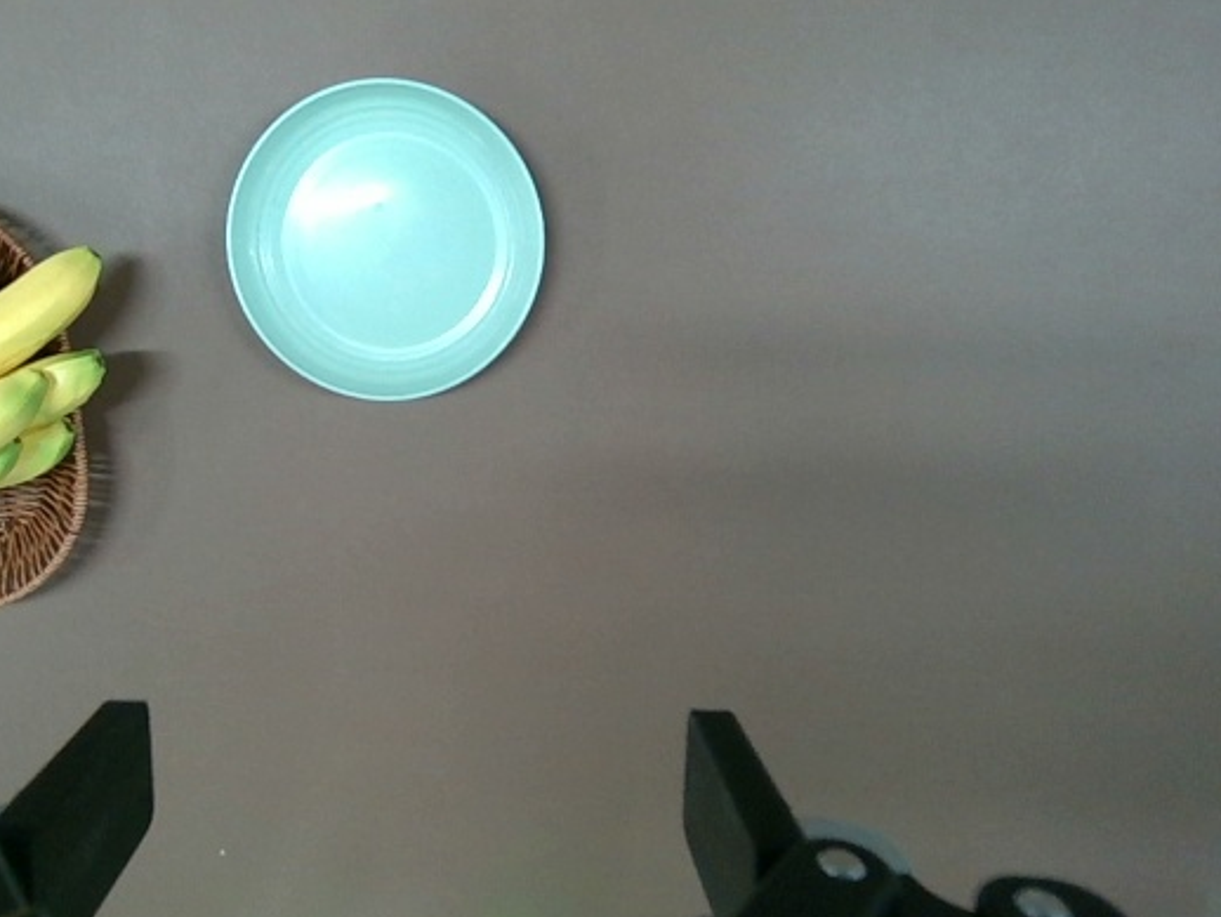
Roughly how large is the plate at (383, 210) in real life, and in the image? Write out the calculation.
Real size ≈ 19.9 cm
Edges: (385, 78), (385, 399)
Size in the image = 399 - 78 = 321 px
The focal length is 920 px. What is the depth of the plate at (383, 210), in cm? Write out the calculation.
Distance from the camera = focal length * real size / size in the image = 920 * 19.9 / 321 = 57.0 cm
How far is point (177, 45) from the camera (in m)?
0.57
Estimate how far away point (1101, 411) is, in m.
0.61
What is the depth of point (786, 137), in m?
0.58
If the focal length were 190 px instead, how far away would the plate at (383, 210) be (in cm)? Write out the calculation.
Distance from the camera = focal length * real size / size in the image = 190 * 19.9 / 321 = 11.8 cm
